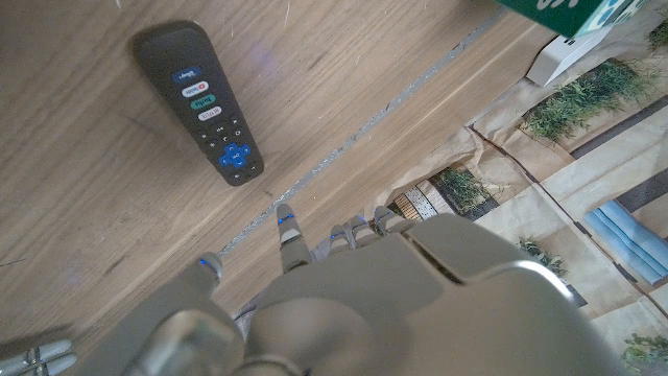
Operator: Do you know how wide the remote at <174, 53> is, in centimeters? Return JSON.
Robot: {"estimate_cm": 3.9}
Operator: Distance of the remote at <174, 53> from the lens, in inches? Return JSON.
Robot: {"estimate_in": 5.2}
